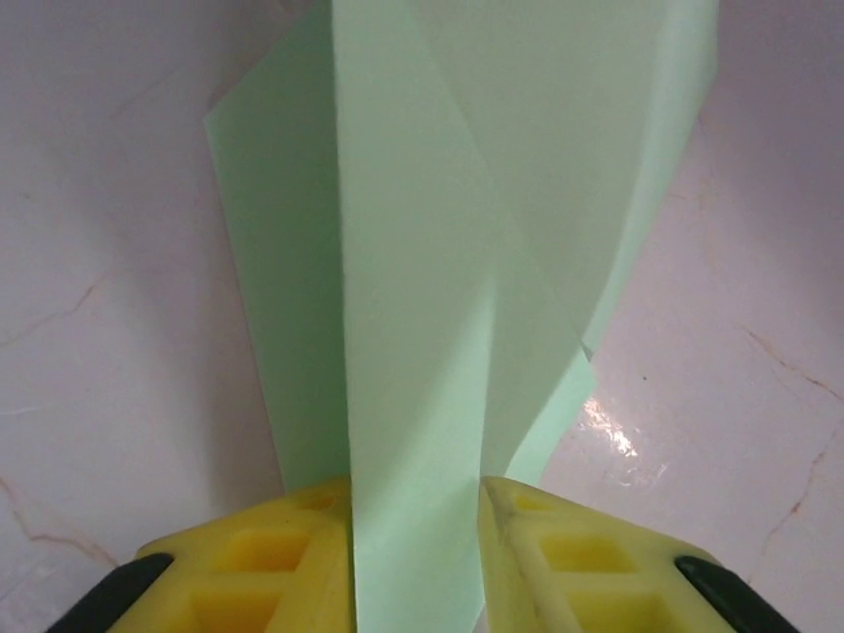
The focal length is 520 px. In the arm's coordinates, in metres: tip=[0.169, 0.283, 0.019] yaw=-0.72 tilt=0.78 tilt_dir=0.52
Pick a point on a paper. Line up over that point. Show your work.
Paper: at (435, 264)
Where the gripper would land: (426, 501)
Offset right in the image ≈ 0.002 m
Offset up in the image ≈ 0.046 m
Image right, in the arm's axes = (cos(yaw), sin(yaw)) = (cos(-0.72), sin(-0.72)) = (0.752, -0.659)
Image up, in the arm's axes = (-sin(yaw), cos(yaw)) = (0.659, 0.752)
Move = offset right · image right + offset up · image up = 0.002 · (0.752, -0.659) + 0.046 · (0.659, 0.752) = (0.032, 0.033) m
New position = tip + move = (0.169, 0.283) + (0.032, 0.033) = (0.201, 0.316) m
Distance to move = √(0.032² + 0.033²) = 0.046 m
Lined up before moving (within 0.02 m)? 0.046 ≥ 0.02, so no
